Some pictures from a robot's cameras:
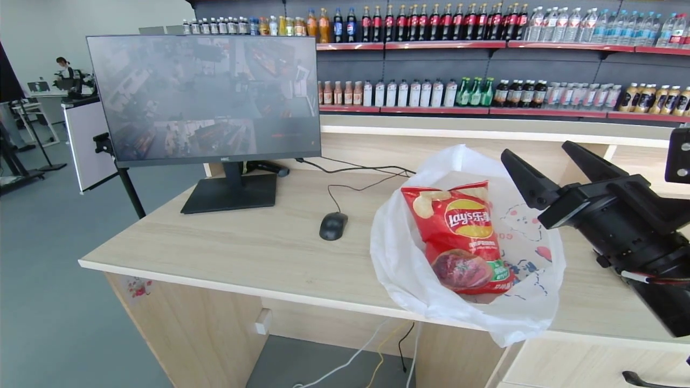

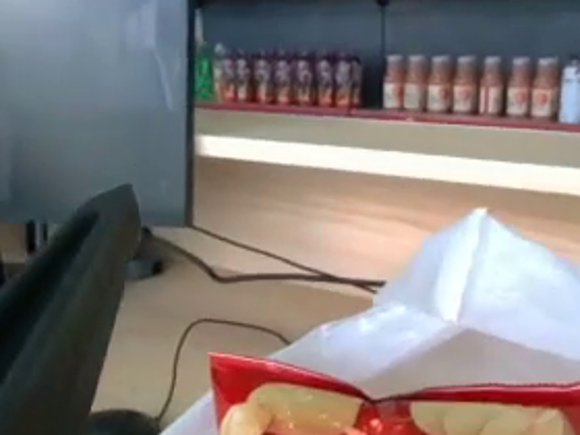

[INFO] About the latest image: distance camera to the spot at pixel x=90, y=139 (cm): 50.9
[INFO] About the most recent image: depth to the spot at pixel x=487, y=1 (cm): 181.1
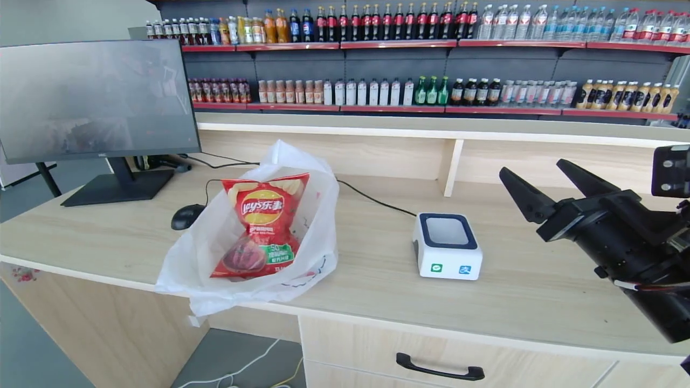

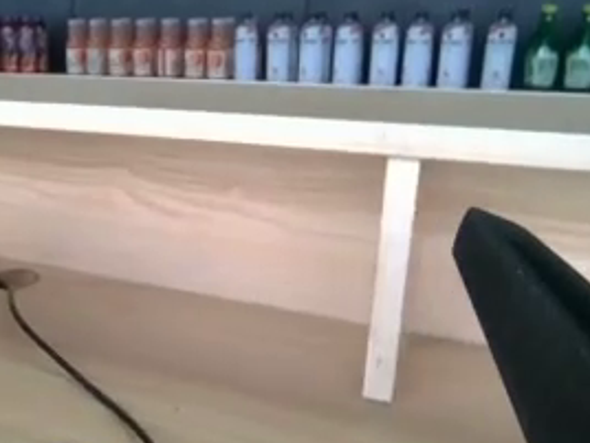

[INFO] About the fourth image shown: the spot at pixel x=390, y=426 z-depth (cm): 38.4
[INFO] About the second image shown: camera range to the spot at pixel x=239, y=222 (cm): 62.8
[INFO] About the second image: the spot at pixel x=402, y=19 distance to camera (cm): 194.6
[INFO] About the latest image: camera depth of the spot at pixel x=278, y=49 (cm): 178.9
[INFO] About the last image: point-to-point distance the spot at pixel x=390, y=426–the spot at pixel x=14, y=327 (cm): 24.7
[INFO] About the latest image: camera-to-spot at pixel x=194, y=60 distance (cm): 184.0
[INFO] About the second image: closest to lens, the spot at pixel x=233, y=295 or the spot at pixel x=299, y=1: spot at pixel x=233, y=295
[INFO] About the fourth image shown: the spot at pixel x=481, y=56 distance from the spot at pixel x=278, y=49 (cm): 44.8
